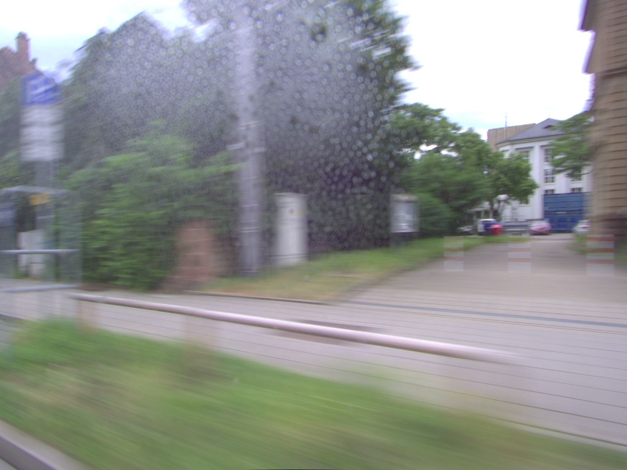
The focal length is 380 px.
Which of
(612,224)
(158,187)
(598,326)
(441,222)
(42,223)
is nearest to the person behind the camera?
(598,326)

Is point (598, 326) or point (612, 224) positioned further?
point (612, 224)

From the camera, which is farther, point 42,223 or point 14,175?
point 42,223

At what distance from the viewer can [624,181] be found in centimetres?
1469

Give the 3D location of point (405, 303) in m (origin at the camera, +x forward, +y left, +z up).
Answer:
(7.02, -1.65, -1.19)

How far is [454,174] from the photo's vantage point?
2907cm

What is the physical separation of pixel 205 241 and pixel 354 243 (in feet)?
25.7

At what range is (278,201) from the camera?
10.3m

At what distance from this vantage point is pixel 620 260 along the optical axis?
12991 mm

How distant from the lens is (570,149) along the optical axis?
3907 cm

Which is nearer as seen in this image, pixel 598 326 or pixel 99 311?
pixel 598 326

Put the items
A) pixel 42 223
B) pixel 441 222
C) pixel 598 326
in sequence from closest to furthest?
pixel 598 326, pixel 42 223, pixel 441 222

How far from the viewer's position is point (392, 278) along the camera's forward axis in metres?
9.72

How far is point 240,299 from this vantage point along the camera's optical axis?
25.1 feet

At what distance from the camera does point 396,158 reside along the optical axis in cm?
1627

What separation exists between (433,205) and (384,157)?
378 inches

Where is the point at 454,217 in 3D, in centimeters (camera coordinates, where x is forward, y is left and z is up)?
(2725, -976, 118)

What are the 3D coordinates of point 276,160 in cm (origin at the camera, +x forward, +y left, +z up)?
(1138, 111, 210)

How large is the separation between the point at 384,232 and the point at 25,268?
13.1 m

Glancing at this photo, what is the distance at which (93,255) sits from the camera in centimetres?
1004

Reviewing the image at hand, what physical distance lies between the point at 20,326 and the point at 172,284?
326 centimetres

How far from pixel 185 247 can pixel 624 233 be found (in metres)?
15.4

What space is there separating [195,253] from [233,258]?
1.66 m
